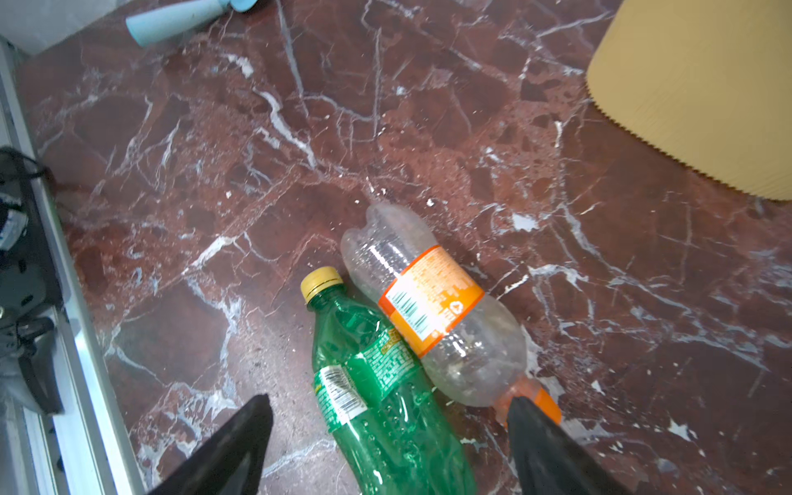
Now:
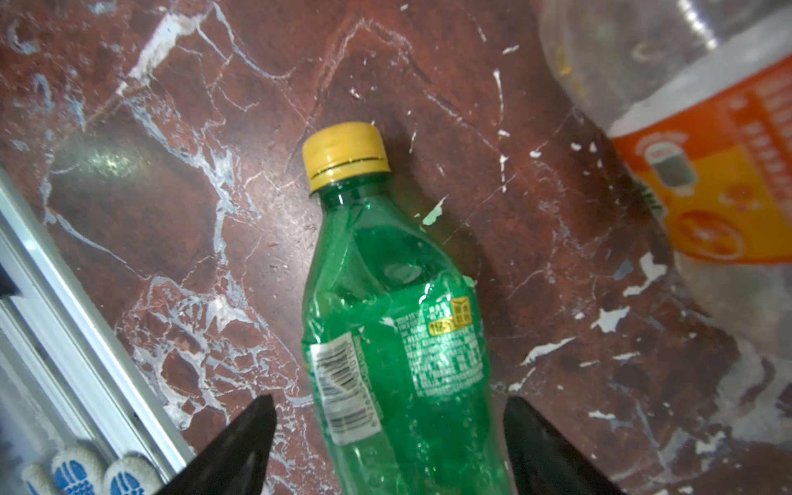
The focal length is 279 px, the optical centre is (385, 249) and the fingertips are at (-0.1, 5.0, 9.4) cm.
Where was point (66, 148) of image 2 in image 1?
[139, 305]
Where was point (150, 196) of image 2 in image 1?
[185, 328]
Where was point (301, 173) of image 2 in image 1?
[280, 305]
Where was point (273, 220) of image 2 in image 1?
[261, 334]
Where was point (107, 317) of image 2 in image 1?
[127, 422]
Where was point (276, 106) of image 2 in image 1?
[269, 273]
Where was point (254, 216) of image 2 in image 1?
[249, 333]
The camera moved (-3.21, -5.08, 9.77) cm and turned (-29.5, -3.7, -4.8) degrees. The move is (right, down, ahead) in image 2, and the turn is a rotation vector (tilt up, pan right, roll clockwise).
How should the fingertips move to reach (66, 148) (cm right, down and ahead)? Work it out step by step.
In image 1: (139, 305)
Lens distortion: small
With the camera's turn undone = (139, 305) rotated by (29.5, 3.7, 4.8) degrees = (161, 138)
Disparity in x = 161 - 66 = 95 px
Pixels from centre = 161 - 385 = -224 px
Depth = (focal length × move right - pixels from centre × move ahead) / disparity = (279 × (-3.21) - (-224) × 9.77) / 95 = (-895.59 - (-2188.48)) / 95 = 1292.89 / 95 = 13.6 cm
Right of the camera ≈ -15.6 cm
Down from the camera ≈ -4.7 cm
Offset = (right, down, depth) - fingertips = (-15.6, -4.7, 13.6) - (-0.1, 5.0, 9.4) = (-15.5, -9.7, 4.2) cm
Would closing now pinch that exact spot? no
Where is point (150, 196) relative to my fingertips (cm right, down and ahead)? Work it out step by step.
In image 1: (185, 328)
Lens distortion: small
With the camera's turn undone = (185, 328) rotated by (29.5, 3.7, 4.8) degrees = (211, 165)
Disparity in x = 211 - 150 = 61 px
Pixels from centre = 211 - 385 = -174 px
Depth = (focal length × move right - pixels from centre × move ahead) / disparity = (279 × (-3.21) - (-174) × 9.77) / 61 = (-895.59 - (-1699.98)) / 61 = 804.39 / 61 = 13.2 cm
Right of the camera = (x - centre x) × depth / focal length = (150 - 385) × 13.2 / 279 = -11.1 cm
Down from the camera = (y - centre y) × depth / focal length = (196 - 249) × 13.2 / 279 = -2.5 cm
Offset = (right, down, depth) - fingertips = (-11.1, -2.5, 13.2) - (-0.1, 5.0, 9.4) = (-11.0, -7.5, 3.8) cm
Would closing now pinch that exact spot? no
